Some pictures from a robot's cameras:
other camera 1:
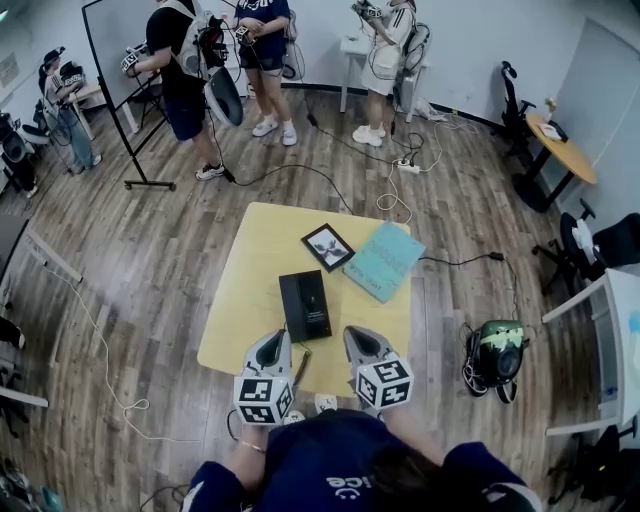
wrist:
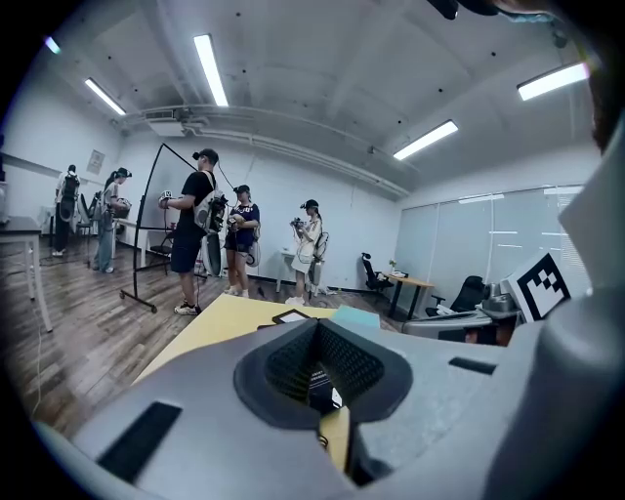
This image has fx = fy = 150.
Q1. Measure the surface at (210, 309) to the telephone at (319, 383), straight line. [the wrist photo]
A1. 41 centimeters.

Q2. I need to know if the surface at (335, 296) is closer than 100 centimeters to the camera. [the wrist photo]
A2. Nope.

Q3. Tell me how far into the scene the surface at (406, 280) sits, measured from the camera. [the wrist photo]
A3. 219 centimeters.

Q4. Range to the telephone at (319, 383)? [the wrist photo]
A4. 20 centimeters.

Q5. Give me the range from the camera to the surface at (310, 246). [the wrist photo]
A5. 205 centimeters.

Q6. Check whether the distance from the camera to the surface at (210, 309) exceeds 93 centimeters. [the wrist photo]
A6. Nope.

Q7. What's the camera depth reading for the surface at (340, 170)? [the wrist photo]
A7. 296 centimeters.

